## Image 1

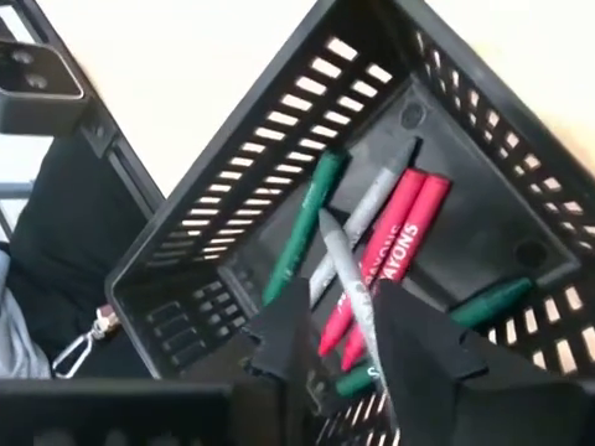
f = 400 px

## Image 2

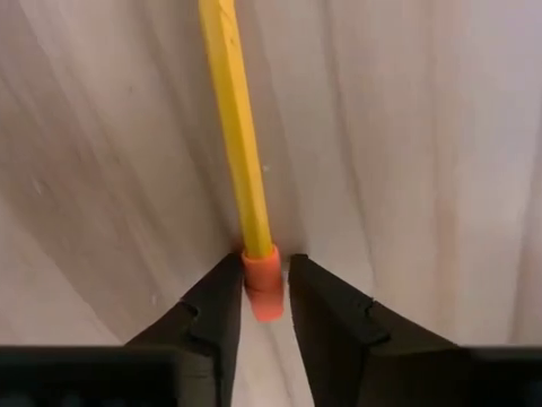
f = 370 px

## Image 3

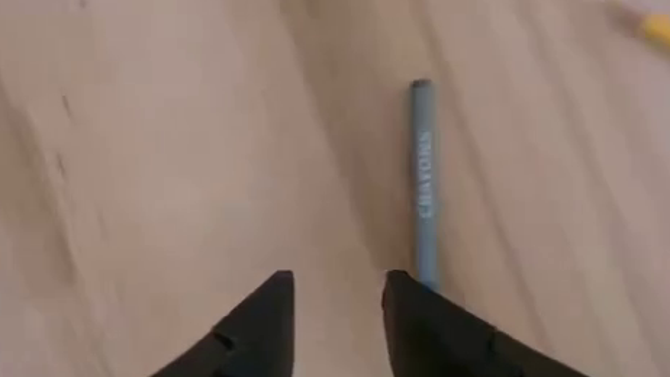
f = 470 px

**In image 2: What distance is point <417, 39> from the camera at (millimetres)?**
about 79 millimeters

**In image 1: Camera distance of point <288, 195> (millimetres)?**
about 173 millimeters

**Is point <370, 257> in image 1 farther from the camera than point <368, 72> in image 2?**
yes

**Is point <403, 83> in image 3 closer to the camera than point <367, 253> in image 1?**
no

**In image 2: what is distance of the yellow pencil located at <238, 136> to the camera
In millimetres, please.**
about 74 millimeters

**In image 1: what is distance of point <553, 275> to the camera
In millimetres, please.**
about 126 millimeters

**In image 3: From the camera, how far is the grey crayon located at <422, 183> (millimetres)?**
about 186 millimeters

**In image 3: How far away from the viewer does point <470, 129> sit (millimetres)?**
about 188 millimeters

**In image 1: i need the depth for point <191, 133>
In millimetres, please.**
about 202 millimeters

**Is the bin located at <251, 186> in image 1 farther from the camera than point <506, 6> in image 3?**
no

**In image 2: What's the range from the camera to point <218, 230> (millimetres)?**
about 87 millimeters

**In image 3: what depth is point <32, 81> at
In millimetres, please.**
about 182 millimeters

